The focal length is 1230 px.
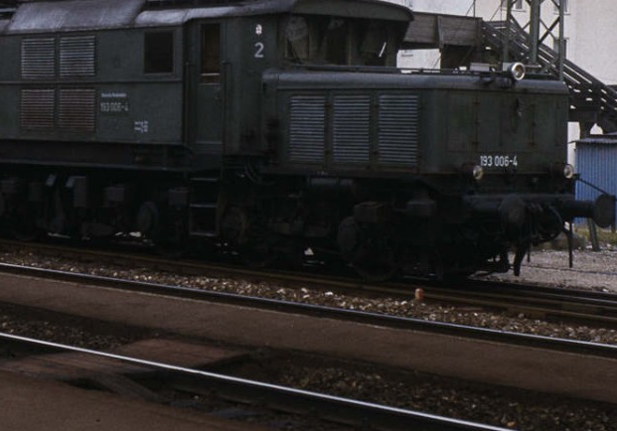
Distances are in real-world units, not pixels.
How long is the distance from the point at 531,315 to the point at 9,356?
19.3 ft

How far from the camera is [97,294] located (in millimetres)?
14446

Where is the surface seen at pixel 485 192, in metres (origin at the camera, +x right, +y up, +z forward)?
(2.22, 0.30, 15.74)

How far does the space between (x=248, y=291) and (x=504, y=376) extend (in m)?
5.69

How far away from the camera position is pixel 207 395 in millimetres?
9715

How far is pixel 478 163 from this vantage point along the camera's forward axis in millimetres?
15604

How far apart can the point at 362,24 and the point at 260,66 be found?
1.72 m

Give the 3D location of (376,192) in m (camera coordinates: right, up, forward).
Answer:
(0.86, 0.30, 15.96)

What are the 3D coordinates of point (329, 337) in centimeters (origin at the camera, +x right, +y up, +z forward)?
(19, -116, 1189)

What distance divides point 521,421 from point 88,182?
11611 mm

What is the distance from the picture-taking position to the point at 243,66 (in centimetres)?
1708

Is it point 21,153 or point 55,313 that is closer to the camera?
point 55,313

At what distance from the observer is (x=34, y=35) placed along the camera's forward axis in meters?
20.1

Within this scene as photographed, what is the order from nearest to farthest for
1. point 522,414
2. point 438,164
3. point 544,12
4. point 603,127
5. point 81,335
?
point 522,414 < point 81,335 < point 438,164 < point 603,127 < point 544,12

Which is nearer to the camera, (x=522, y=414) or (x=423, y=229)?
(x=522, y=414)

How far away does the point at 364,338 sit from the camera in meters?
11.9

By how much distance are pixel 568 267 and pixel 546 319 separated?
705 centimetres

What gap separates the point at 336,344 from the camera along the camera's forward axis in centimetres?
1153

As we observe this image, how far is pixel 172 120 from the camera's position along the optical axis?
17.9m

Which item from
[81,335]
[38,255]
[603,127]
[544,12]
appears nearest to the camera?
[81,335]

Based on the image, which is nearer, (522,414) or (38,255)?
(522,414)

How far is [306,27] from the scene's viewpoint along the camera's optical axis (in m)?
17.2

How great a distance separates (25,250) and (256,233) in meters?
4.30
